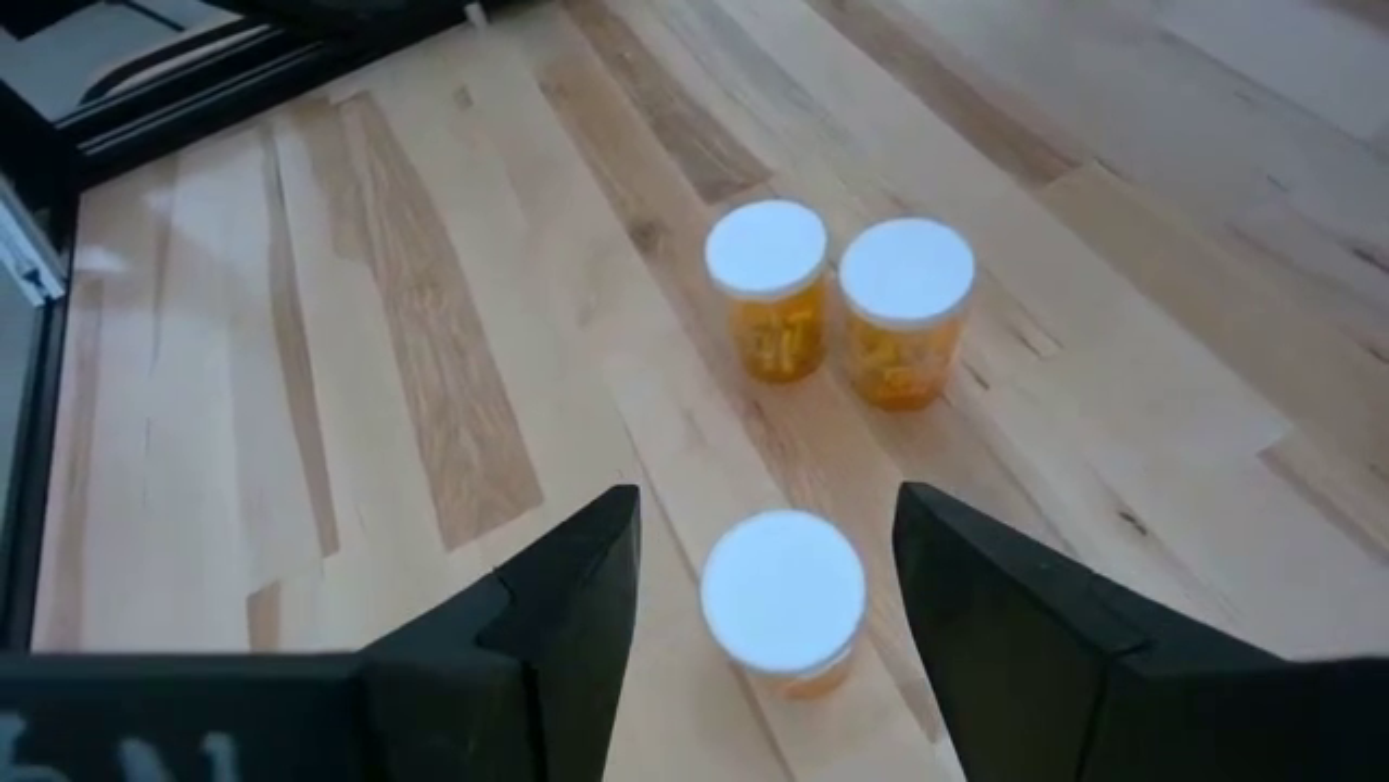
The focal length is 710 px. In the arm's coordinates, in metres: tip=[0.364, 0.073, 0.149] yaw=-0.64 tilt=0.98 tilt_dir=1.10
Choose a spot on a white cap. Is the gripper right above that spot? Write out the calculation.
White cap: at (784, 589)
Where the gripper would land: (833, 664)
Offset right in the image ≈ -0.011 m
Offset up in the image ≈ 0.019 m
Image right, in the arm's axes = (cos(yaw), sin(yaw)) = (cos(-0.64), sin(-0.64)) = (0.802, -0.597)
Image up, in the arm's axes = (-sin(yaw), cos(yaw)) = (0.597, 0.802)
Move = offset right × image right + offset up × image up = -0.011 × (0.802, -0.597) + 0.019 × (0.597, 0.802) = (0.003, 0.022) m
New position = tip + move = (0.364, 0.073) + (0.003, 0.022) = (0.367, 0.095) m
Distance to move = √(0.003² + 0.022²) = 0.022 m
Lined up (within 0.02 m)? 0.022 ≥ 0.02, so no
